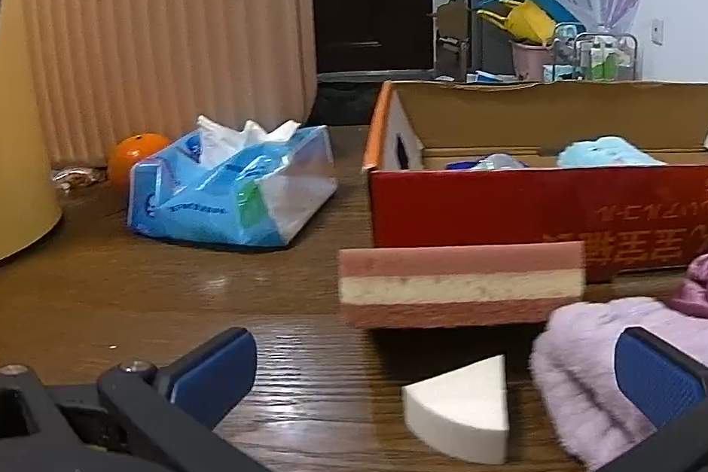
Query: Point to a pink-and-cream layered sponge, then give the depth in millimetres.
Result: (463, 287), 220 millimeters
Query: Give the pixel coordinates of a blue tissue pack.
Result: (230, 189)
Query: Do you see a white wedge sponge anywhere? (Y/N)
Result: Y.
